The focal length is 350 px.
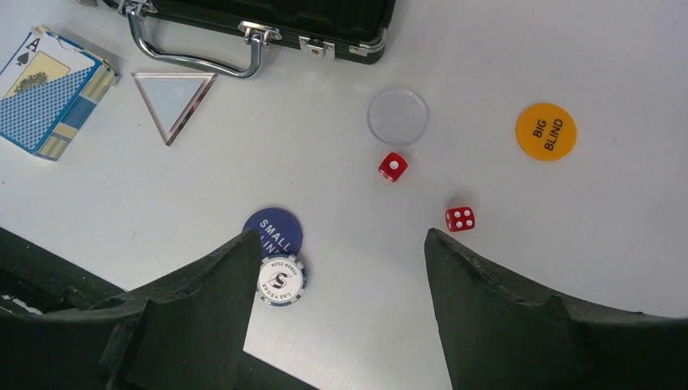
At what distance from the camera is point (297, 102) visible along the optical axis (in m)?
0.294

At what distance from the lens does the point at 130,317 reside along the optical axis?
0.060 meters

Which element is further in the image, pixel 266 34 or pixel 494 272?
pixel 266 34

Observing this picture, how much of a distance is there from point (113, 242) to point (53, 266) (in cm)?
5.1

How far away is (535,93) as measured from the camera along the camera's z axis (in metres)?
0.294

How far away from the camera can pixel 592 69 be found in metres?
0.296

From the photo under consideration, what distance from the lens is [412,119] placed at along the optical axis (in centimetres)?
29.1

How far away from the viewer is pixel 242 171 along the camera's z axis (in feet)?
0.938

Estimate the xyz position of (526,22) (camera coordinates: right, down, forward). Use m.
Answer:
(0.157, -0.151, 0.303)

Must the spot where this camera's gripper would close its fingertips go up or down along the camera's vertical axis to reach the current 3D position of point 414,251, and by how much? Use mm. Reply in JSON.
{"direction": "down", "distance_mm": 27}

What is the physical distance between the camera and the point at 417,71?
297mm

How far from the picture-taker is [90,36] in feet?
0.995

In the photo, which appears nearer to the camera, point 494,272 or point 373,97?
point 494,272

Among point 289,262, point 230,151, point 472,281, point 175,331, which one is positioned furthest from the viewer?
point 230,151

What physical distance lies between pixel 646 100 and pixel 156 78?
416 millimetres

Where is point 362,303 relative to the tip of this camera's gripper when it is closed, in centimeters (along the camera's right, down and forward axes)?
(1.3, 6.7, 12.1)

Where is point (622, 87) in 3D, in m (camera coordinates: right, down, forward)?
(0.234, -0.092, 0.294)

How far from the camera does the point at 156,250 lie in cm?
27.7

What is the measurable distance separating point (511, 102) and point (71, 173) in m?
0.371

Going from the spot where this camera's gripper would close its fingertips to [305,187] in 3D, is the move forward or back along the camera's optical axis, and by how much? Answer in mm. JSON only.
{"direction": "forward", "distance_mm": 134}

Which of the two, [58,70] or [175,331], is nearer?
[175,331]

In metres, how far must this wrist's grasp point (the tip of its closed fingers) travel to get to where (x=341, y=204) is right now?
0.132

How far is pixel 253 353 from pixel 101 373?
0.232m

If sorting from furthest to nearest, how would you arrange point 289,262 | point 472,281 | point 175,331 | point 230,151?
1. point 230,151
2. point 289,262
3. point 472,281
4. point 175,331

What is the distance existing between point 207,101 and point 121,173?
92 mm

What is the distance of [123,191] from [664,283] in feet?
1.432

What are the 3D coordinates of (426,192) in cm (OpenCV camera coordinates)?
(6.4, -0.2, 28.2)
